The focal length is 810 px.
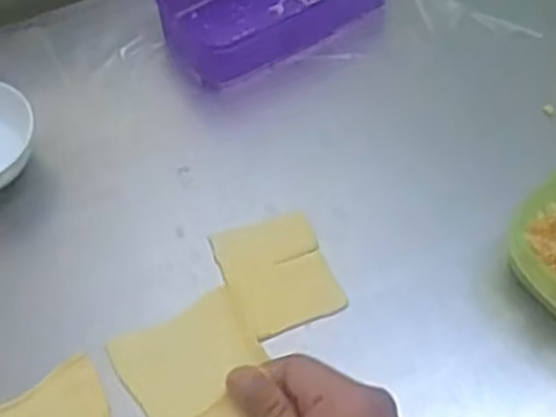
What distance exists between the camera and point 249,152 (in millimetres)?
671

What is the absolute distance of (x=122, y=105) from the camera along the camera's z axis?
2.269 ft

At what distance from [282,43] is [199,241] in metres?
0.208

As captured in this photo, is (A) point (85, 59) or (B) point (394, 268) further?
(A) point (85, 59)

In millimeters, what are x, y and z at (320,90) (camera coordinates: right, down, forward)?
(37, -103, 707)

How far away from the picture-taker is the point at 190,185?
0.655 metres

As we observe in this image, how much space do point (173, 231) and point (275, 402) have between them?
248 millimetres

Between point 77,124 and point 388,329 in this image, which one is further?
point 77,124

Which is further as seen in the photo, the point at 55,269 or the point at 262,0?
the point at 262,0

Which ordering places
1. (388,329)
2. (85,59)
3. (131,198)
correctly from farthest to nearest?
(85,59) → (131,198) → (388,329)

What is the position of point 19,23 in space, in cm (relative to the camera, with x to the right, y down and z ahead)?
(-25.0, -17.8, 76.7)

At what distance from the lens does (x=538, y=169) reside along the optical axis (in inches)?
26.10

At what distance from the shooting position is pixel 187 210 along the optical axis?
0.644 meters

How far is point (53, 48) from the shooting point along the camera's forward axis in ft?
2.428

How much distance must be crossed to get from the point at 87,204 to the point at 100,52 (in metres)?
0.155

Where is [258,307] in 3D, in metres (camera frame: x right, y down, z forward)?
(-0.014, 0.073, 0.601)

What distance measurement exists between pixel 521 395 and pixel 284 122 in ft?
0.929

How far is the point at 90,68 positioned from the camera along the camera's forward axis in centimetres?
71.9

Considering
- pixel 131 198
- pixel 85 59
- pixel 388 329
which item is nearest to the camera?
pixel 388 329

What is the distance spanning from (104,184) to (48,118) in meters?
0.086

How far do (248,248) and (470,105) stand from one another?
0.235m

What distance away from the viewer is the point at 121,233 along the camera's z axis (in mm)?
649

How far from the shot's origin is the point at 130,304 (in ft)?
2.044
